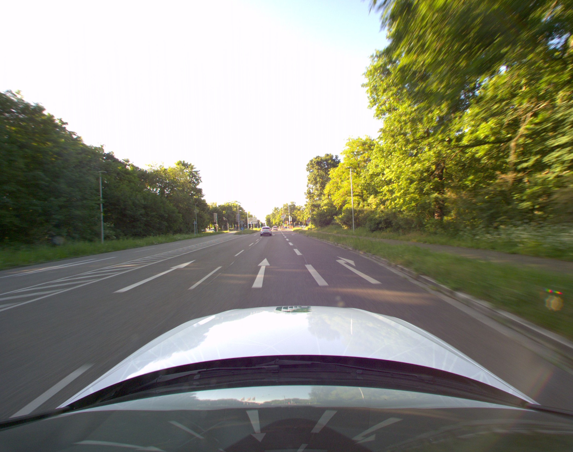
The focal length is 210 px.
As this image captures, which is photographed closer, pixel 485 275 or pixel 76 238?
pixel 485 275

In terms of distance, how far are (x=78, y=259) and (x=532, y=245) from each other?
77.7 feet

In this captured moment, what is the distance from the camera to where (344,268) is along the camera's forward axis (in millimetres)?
7613

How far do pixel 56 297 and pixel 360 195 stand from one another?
1298 inches

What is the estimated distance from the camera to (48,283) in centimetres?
629

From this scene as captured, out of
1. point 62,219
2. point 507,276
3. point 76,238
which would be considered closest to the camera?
point 507,276

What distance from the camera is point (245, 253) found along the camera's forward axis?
12.7 m

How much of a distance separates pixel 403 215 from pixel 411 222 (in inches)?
71.1

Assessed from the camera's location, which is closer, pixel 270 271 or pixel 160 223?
pixel 270 271

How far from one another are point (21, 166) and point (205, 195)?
52.7 metres

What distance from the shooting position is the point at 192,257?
11150 millimetres

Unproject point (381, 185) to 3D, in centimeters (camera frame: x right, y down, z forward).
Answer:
(793, -337, 1864)

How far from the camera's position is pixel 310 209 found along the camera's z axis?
60110mm

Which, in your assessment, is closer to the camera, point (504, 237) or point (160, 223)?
point (504, 237)

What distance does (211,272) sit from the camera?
736cm

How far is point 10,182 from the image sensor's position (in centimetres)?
1696

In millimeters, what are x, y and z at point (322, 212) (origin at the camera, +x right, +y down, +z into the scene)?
(7966, -2921, 53041)

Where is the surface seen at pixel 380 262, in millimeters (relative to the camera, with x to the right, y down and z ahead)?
(3761, 1534, 8928)

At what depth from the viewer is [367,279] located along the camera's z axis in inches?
239

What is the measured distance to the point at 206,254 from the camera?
1227cm

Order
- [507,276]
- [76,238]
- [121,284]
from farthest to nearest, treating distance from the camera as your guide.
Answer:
[76,238] > [121,284] > [507,276]

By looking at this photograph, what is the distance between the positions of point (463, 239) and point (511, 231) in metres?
2.43

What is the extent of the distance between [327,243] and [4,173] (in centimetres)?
2497
